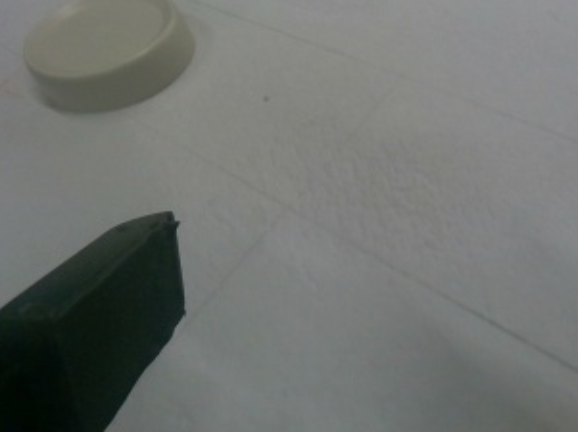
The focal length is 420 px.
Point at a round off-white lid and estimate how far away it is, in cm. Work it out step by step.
Pixel: (110, 47)
Edge pixels: (39, 85), (180, 14)
Span in the image = √((180 − 39)² + (85 − 14)²) = 158 px
True span ≈ 7.9 cm
Depth = focal length × true span / span in the image = 420 × 7.9 / 158 = 21.0 cm
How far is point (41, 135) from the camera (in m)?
0.208
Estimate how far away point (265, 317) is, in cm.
14.7
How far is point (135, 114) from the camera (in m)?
0.211
